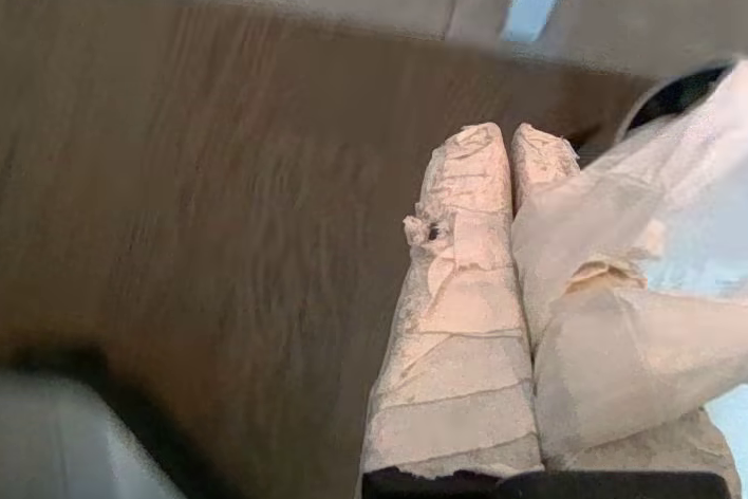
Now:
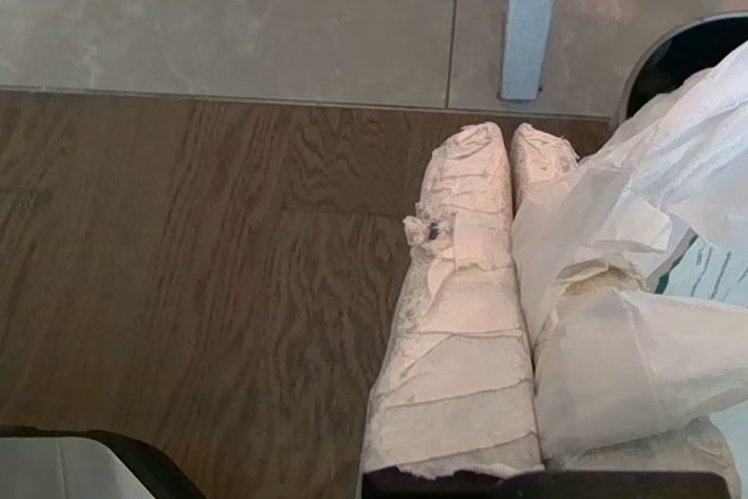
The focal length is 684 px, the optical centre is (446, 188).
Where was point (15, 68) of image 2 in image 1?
out of view
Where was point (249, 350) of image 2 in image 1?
[230, 263]
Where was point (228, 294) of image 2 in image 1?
[211, 206]
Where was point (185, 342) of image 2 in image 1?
[168, 248]
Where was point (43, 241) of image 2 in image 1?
[27, 129]
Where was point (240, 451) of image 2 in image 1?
[216, 355]
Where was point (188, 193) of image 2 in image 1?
[175, 97]
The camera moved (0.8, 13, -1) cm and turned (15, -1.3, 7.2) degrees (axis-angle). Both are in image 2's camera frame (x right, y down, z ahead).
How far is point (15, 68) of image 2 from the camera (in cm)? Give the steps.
Match in image 1: out of view, so can't triangulate
Estimated depth ≈ 84.3 cm
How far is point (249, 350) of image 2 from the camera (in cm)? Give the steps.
Match in image 1: (230, 263)
Lens distortion: small
With the camera's turn undone = (230, 263) rotated by (-15, 1.3, -7.2) degrees = (256, 481)
Shift in y = 481 - 350 = 131 px
Pixels from centre = 481 - 188 = 293 px
Depth = (focal length * move down - pixels from centre * move ahead) / shift = (684 * 13 - 293 * (-1)) / 131 = (8892 - (-293)) / 131 = 9185 / 131 = 70.1 cm
